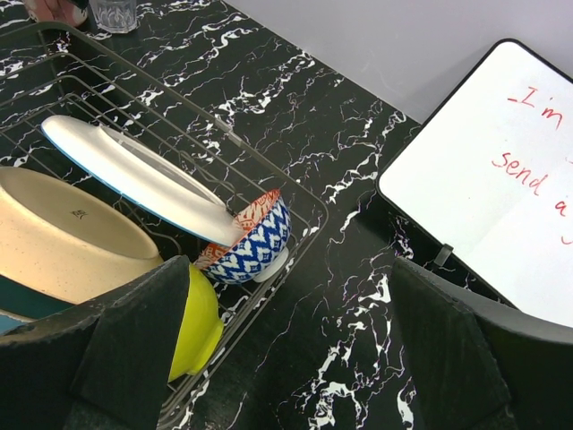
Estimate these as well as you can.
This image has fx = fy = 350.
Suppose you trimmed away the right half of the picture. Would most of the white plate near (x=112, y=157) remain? Yes
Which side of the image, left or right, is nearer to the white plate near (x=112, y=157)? Left
